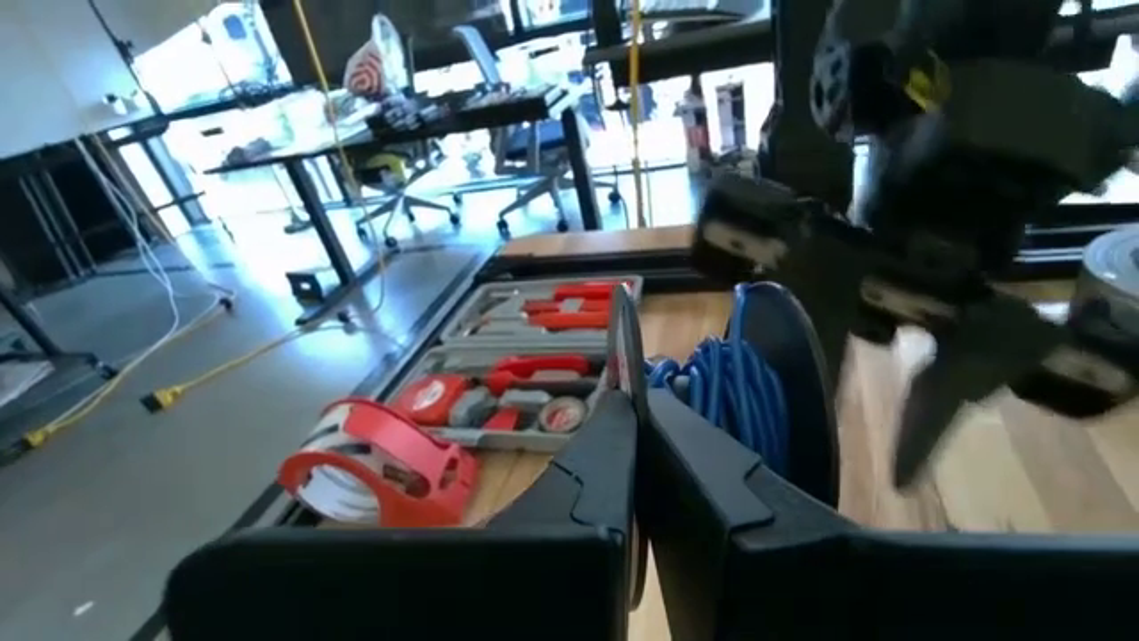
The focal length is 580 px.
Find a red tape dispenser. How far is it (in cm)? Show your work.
Location: (374, 472)
Edge pixels: (310, 435), (460, 520)
Apparent span = sqrt((460 - 310)^2 + (520 - 435)^2) = 172 px
Actual span ≈ 12.3 cm
Distance = focal length * actual span / apparent span = 580 * 12.3 / 172 = 41.5 cm
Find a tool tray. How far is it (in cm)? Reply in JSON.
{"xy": [460, 332], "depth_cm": 62.7}
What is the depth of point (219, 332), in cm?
293.6
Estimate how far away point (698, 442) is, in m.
0.081
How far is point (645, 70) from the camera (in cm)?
94.9
